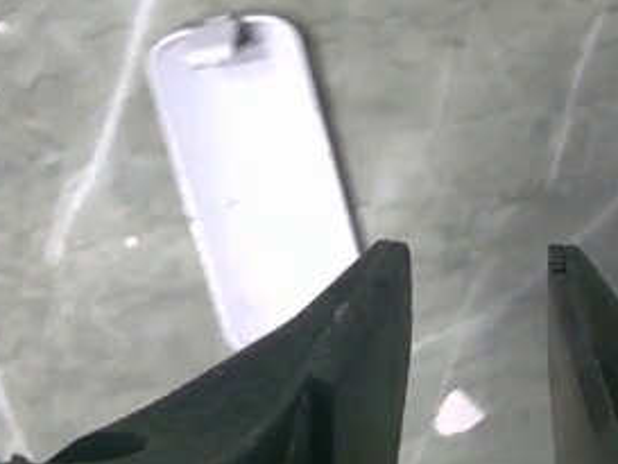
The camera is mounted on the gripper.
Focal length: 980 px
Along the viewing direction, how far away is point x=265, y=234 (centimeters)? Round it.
19 centimeters.

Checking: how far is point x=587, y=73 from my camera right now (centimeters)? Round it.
16 centimeters.

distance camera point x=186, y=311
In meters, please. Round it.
0.19 meters.

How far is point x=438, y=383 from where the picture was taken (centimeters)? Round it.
19 centimeters.

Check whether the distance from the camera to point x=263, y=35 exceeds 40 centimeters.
No.

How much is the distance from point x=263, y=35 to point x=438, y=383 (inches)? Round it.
3 inches.

